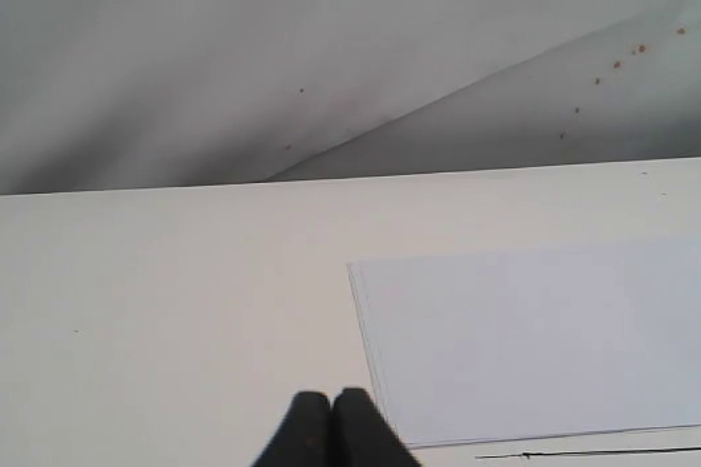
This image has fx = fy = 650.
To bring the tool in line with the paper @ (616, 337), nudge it right.
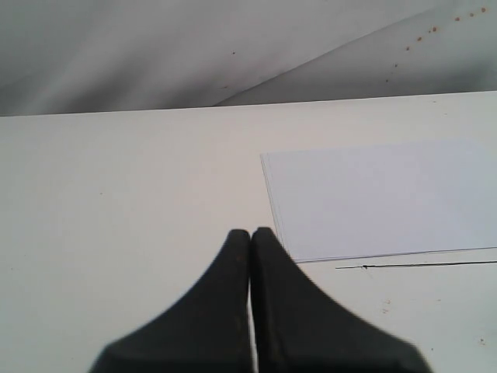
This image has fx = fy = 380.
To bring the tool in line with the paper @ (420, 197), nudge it right.
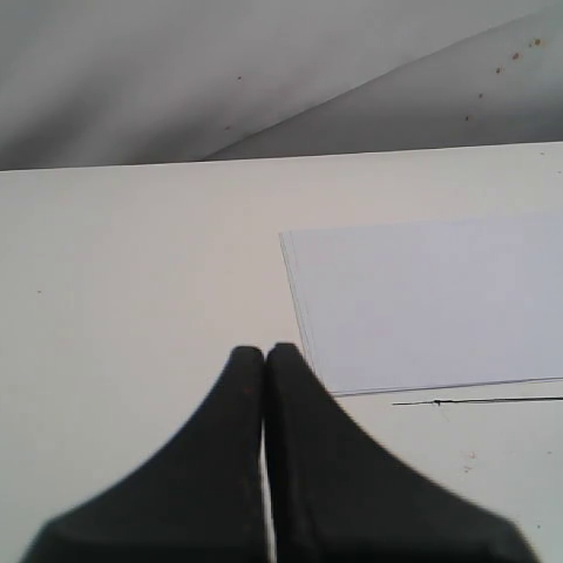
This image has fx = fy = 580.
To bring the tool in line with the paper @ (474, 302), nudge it right.
